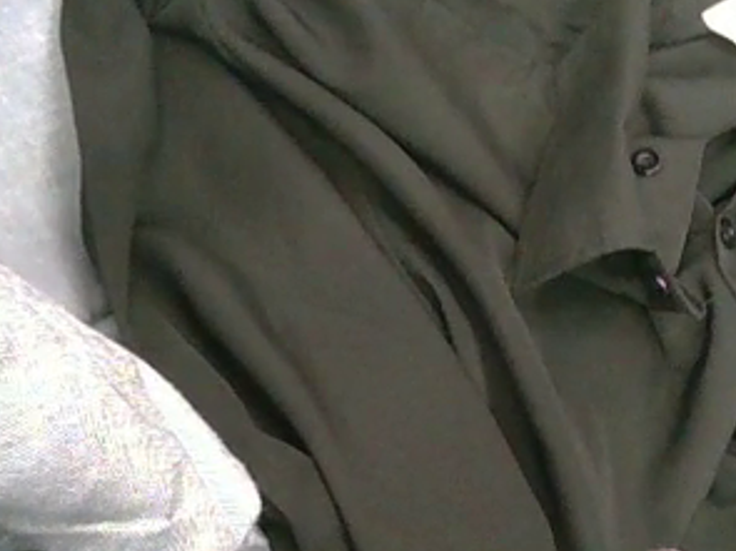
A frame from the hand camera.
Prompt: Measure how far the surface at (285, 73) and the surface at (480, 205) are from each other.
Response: About 87 mm.

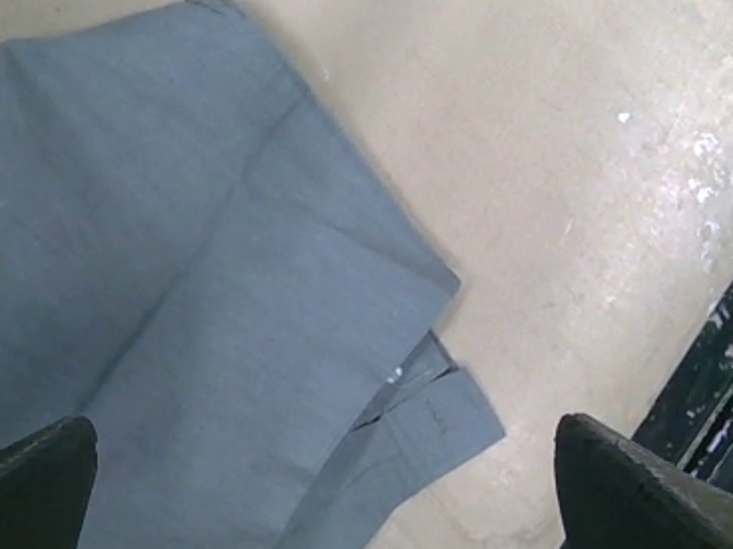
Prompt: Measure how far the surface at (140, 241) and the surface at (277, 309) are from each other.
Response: About 70 mm.

